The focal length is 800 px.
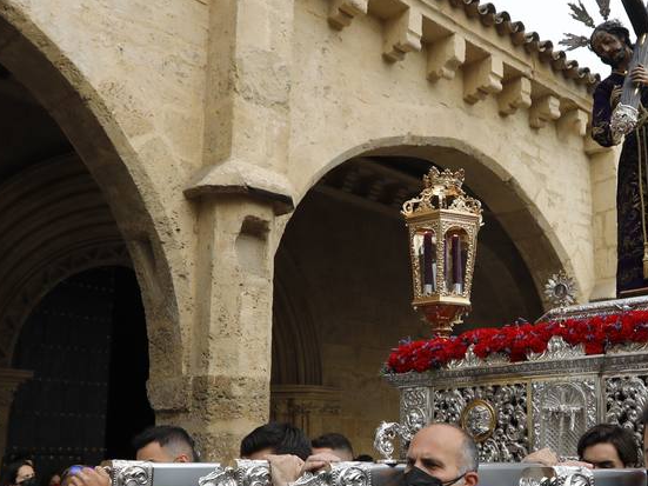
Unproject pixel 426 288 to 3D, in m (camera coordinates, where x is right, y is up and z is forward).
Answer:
(0.75, -0.35, 5.78)

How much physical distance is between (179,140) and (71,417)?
4.26 meters

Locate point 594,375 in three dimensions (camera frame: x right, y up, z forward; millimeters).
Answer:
(1542, -759, 4397)

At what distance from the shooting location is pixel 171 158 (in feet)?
19.0

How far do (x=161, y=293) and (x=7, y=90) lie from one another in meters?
3.63

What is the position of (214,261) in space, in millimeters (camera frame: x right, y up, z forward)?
(-741, -150, 5541)

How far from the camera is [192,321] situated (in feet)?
18.2

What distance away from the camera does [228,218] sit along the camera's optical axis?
5687mm

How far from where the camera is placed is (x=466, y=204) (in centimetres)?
595

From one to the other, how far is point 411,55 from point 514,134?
5.43 feet

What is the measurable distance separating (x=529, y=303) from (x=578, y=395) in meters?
7.08

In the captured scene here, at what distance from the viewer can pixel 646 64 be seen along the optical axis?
223 inches

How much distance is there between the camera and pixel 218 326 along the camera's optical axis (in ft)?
17.9

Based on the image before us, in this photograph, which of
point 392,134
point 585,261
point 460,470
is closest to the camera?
point 460,470

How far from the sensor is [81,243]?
8392 millimetres

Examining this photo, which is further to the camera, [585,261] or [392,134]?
[585,261]

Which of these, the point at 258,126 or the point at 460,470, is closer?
the point at 460,470

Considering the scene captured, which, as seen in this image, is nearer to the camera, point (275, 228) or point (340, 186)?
point (275, 228)

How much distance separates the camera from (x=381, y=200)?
11254mm

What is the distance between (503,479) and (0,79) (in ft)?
24.0

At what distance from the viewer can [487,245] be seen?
38.8ft

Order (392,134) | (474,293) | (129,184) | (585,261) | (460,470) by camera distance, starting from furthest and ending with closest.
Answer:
(474,293)
(585,261)
(392,134)
(129,184)
(460,470)

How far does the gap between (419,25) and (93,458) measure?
5.78 m
